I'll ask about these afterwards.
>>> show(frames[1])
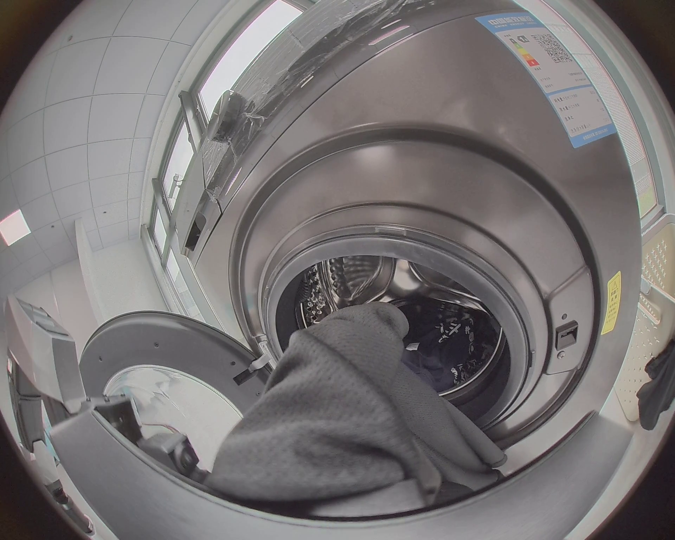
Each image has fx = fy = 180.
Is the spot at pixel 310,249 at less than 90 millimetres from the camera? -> no
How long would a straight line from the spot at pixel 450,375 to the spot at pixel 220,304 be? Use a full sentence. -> The actual distance between the spot at pixel 450,375 and the spot at pixel 220,304 is close to 510 millimetres.
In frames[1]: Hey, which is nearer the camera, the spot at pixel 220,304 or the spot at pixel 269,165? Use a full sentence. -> Of the spot at pixel 220,304 and the spot at pixel 269,165, the lower depth value goes to the spot at pixel 269,165.
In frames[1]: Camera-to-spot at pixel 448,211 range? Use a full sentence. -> The z-distance from the camera to the spot at pixel 448,211 is 109 millimetres.
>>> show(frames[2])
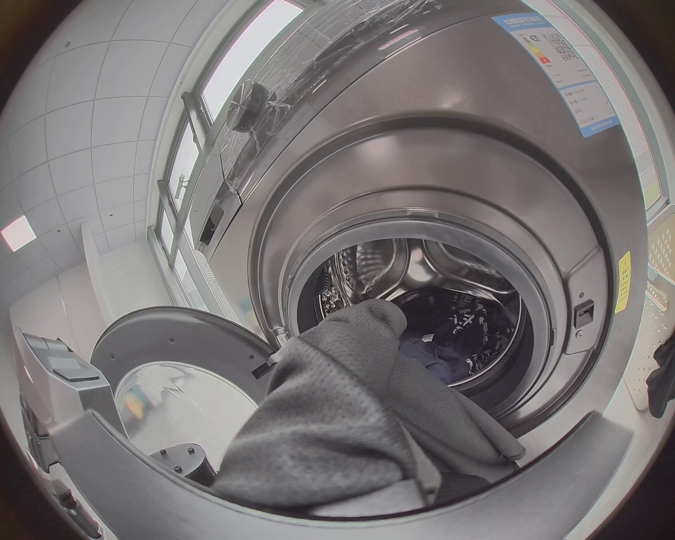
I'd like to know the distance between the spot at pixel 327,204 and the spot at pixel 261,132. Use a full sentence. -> As the crow flies, the spot at pixel 327,204 to the spot at pixel 261,132 is 104 millimetres.
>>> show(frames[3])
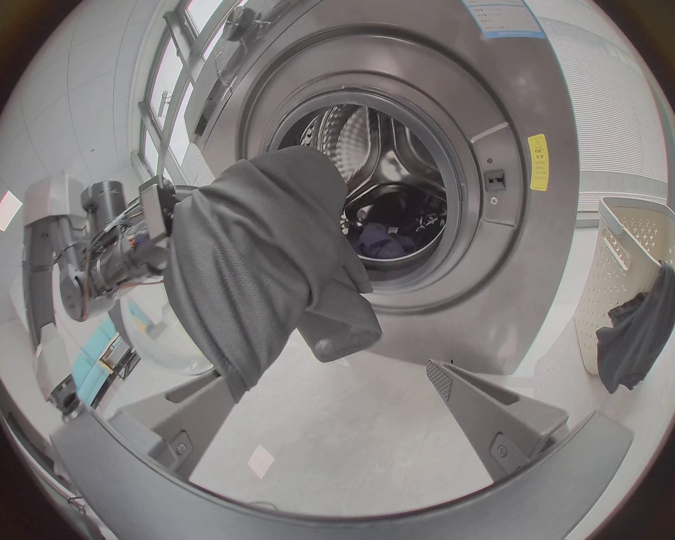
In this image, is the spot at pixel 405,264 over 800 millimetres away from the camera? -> no
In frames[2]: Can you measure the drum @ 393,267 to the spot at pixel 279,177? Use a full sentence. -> The 3D distance between the drum @ 393,267 and the spot at pixel 279,177 comes to 356 millimetres.
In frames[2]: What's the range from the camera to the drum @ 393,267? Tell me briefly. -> Measured from the camera, the drum @ 393,267 is 450 millimetres away.
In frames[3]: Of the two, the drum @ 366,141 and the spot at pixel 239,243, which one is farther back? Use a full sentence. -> Looking at the drum @ 366,141 and the spot at pixel 239,243, the one further back is the drum @ 366,141.
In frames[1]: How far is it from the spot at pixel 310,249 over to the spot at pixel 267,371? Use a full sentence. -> The estimated distance from the spot at pixel 267,371 to the spot at pixel 310,249 is 255 millimetres.
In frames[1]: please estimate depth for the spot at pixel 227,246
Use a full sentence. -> The distance between the lens and the spot at pixel 227,246 is 225 millimetres.
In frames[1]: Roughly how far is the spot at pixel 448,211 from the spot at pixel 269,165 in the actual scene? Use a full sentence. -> Between the spot at pixel 448,211 and the spot at pixel 269,165, the distance is 153 millimetres.
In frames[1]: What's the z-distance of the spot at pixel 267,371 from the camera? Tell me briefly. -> The spot at pixel 267,371 sits 288 millimetres from the camera.
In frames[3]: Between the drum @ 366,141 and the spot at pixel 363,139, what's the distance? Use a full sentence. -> A straight line from the drum @ 366,141 to the spot at pixel 363,139 would be 9 millimetres long.
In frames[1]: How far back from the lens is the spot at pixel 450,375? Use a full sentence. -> The range from the camera to the spot at pixel 450,375 is 336 millimetres.
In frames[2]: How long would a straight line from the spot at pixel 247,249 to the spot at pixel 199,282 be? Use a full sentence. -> distance from the spot at pixel 247,249 to the spot at pixel 199,282 is roughly 2555 millimetres
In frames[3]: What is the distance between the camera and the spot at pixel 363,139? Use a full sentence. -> The photo places the spot at pixel 363,139 at a depth of 426 millimetres.
